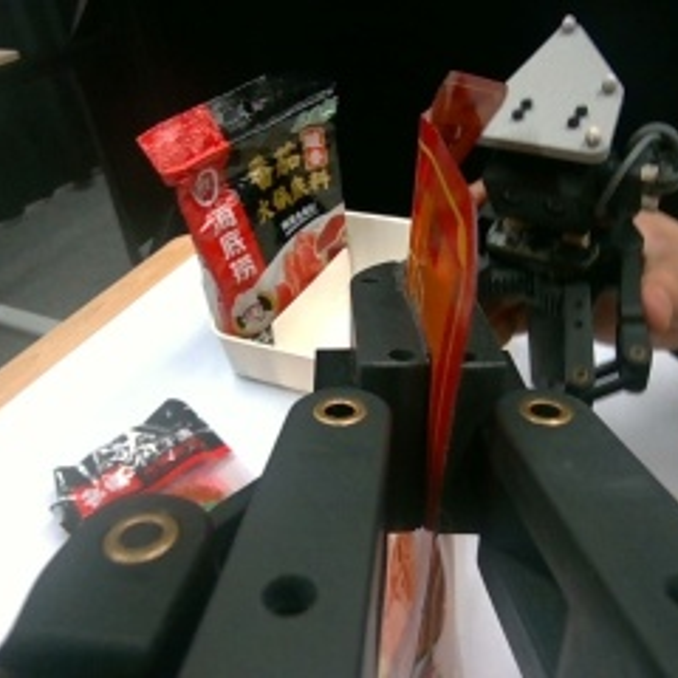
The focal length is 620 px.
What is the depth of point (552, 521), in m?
0.06
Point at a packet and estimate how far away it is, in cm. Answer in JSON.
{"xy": [241, 153], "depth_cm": 42.6}
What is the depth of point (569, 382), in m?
0.22
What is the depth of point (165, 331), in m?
0.57
